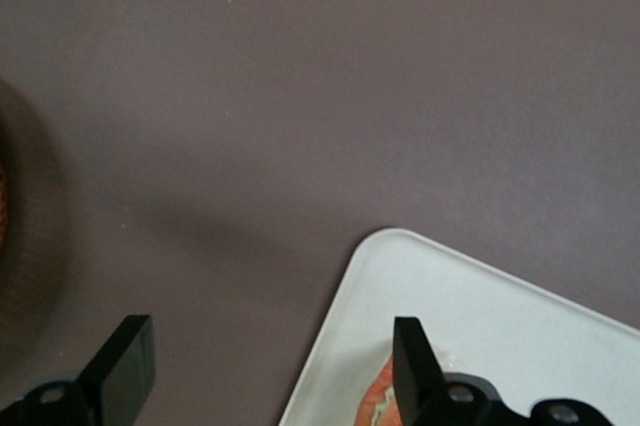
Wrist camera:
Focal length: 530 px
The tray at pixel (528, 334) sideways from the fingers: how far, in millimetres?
right: 170 millimetres
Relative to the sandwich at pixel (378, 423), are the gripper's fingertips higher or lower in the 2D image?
higher
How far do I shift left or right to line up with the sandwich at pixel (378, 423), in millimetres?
right: 51 millimetres
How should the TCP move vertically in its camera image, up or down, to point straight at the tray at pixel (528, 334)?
down
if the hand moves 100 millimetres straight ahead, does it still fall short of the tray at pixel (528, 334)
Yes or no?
yes
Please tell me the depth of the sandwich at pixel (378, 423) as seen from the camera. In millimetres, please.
314 millimetres
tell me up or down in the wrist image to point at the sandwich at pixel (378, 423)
down
